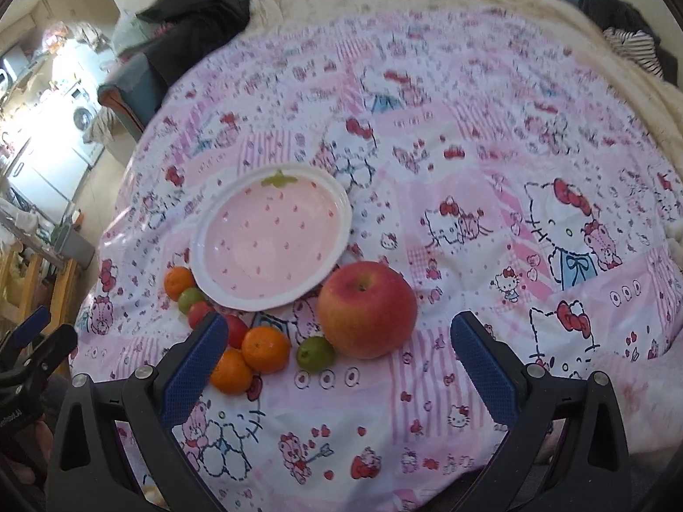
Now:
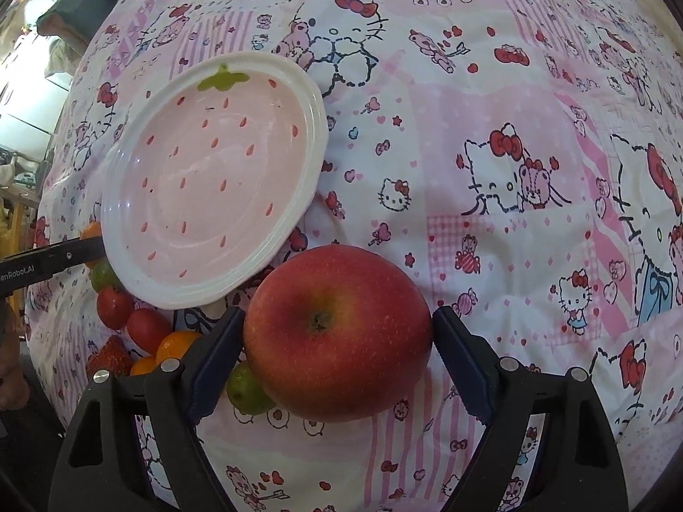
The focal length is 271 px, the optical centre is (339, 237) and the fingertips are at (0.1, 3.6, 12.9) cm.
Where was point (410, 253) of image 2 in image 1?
[400, 271]
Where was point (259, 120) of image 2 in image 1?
[306, 208]
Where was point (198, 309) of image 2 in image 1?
[271, 315]
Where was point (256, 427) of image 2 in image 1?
[310, 391]
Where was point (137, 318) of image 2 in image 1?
[227, 320]
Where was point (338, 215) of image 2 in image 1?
[359, 255]
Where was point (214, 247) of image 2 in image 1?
[283, 280]
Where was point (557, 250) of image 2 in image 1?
[489, 260]
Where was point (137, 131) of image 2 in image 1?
[215, 208]
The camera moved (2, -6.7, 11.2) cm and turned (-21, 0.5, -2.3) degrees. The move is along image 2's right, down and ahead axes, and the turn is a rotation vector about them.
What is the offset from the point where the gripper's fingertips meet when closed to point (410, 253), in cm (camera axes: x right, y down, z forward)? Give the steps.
Match in image 1: (400, 271)
Lens distortion: small
With the camera's turn undone = (400, 271) rotated by (21, -0.5, 2.3) degrees = (399, 173)
Parallax in y = 173 - 253 = -80 px
Pixels from centre = 173 - 237 = -64 px
Depth = (focal length · move down - pixels from centre · move ahead) / parallax = (271 · (-6.7) - (-64) · 11.2) / (-80) = (-1815.7 - (-716.8)) / (-80) = -1098.9 / (-80) = 13.7 cm
Right of the camera = (x - centre x) · depth / focal length = (410 - 339) · 13.7 / 271 = 3.6 cm
Down from the camera = (y - centre y) · depth / focal length = (253 - 237) · 13.7 / 271 = 0.8 cm
Offset = (right, down, depth) - fingertips = (3.6, 0.8, 13.7) - (0.1, 3.6, 12.9) = (3.5, -2.8, 0.8) cm
Between the fingers? no
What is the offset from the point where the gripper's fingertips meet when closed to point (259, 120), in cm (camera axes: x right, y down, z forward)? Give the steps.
Match in image 1: (306, 208)
Lens distortion: too large to triangulate
Depth ≈ 17.9 cm
Right of the camera ≈ -5.8 cm
Down from the camera ≈ -8.5 cm
Offset = (right, down, depth) - fingertips = (-5.8, -8.5, 17.9) - (0.1, 3.6, 12.9) = (-5.9, -12.1, 5.0) cm
Between the fingers? no
